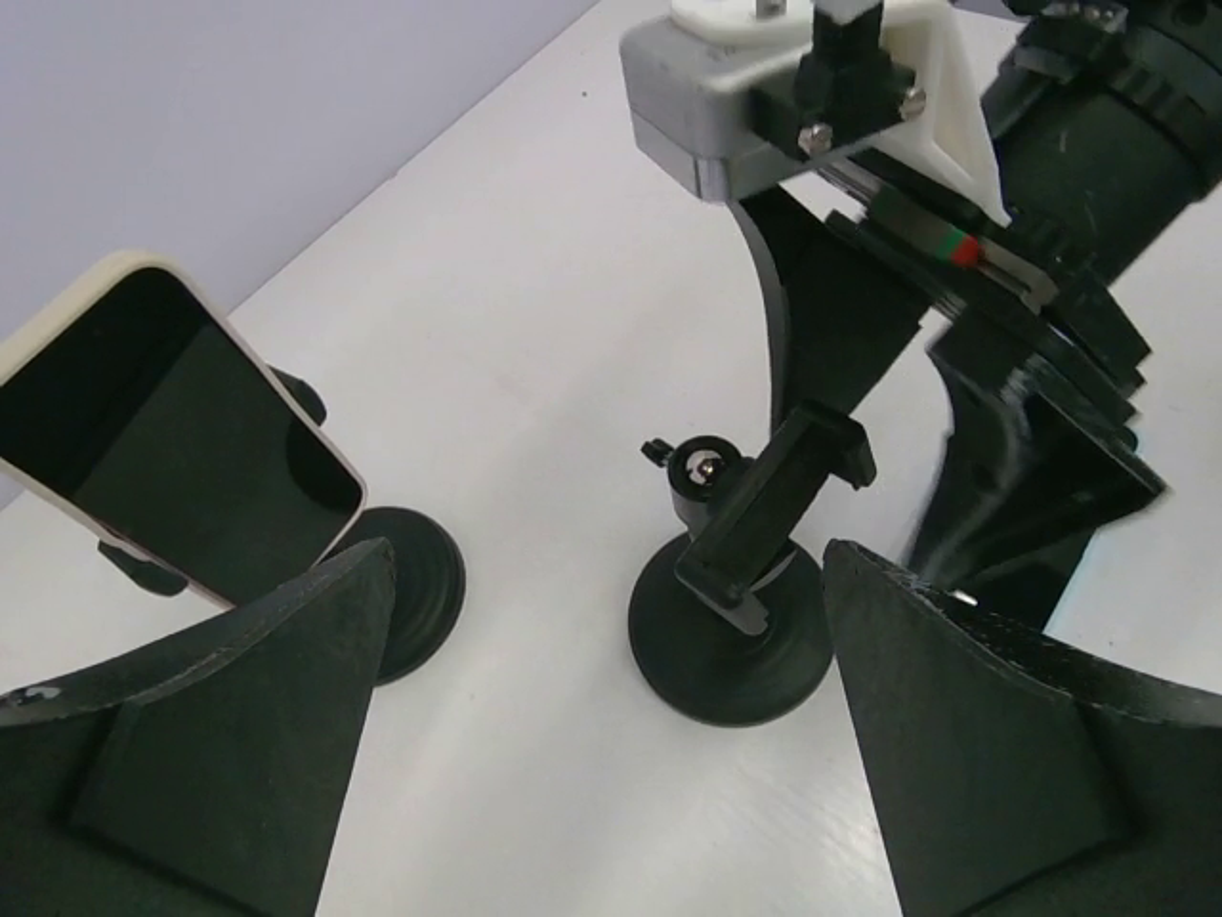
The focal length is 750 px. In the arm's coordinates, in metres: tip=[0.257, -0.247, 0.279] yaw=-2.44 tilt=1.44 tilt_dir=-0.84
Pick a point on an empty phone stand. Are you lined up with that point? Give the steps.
Empty phone stand: pixel (737, 574)
Going straight down, the gripper lands at: (715, 779)
Gap right in the image ≈ 0.024 m
Gap up in the image ≈ 0.033 m
Image right, in the arm's axes = (cos(yaw), sin(yaw)) = (cos(-2.44), sin(-2.44)) = (-0.764, -0.645)
Image up, in the arm's axes = (-sin(yaw), cos(yaw)) = (0.645, -0.764)
Move = gap right × image right + gap up × image up = 0.024 × (-0.764, -0.645) + 0.033 × (0.645, -0.764) = (0.003, -0.041) m
Target = tip + move = (0.257, -0.247) + (0.003, -0.041) = (0.260, -0.288) m
Distance to move = √(0.003² + (-0.041)²) = 0.041 m
Lined up (within 0.02 m)? 0.041 ≥ 0.02, so no
